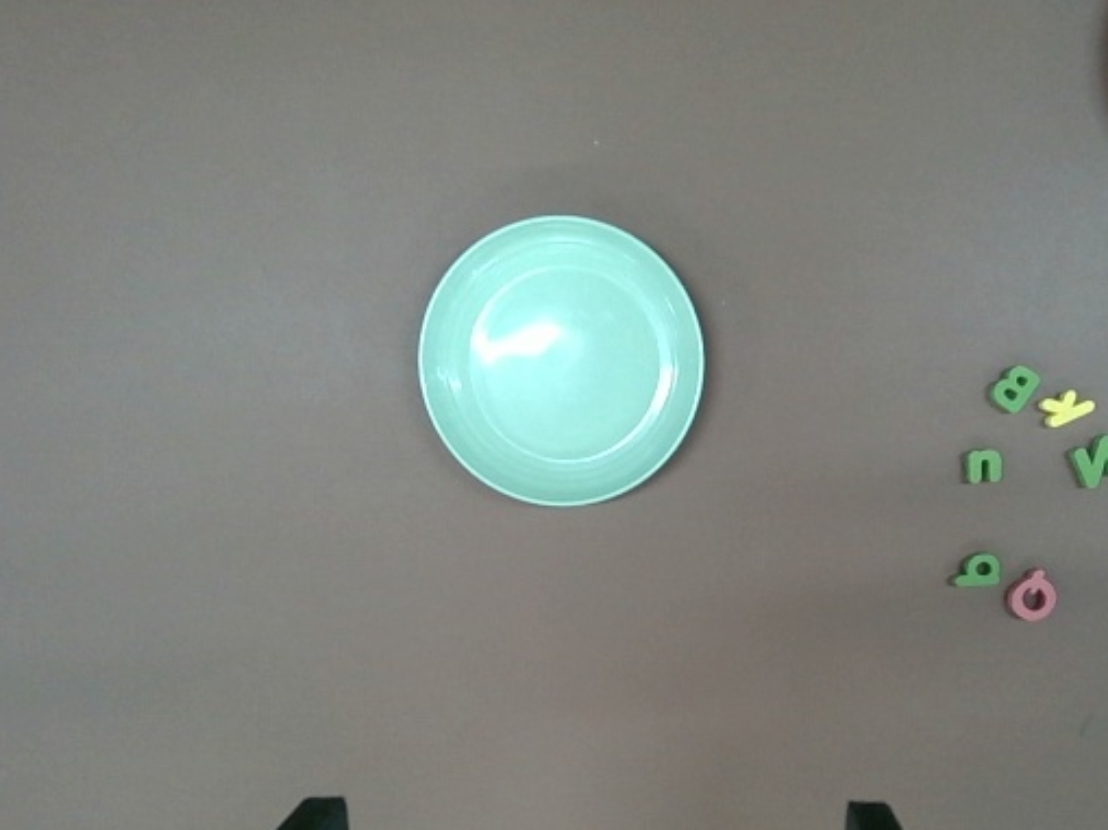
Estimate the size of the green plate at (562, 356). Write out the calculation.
True size ≈ 19.9 cm
Edge pixels: (561, 216), (561, 504)
Size in pixels = 504 - 216 = 288 px
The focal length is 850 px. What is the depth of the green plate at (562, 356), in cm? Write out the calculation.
Depth = focal length · true size / size in pixels = 850 · 19.9 / 288 = 58.7 cm
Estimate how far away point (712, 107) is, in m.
0.584
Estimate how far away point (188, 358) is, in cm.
61.7
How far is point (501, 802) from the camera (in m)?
0.671
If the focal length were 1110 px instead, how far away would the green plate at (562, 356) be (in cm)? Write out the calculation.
Depth = focal length · true size / size in pixels = 1110 · 19.9 / 288 = 76.7 cm
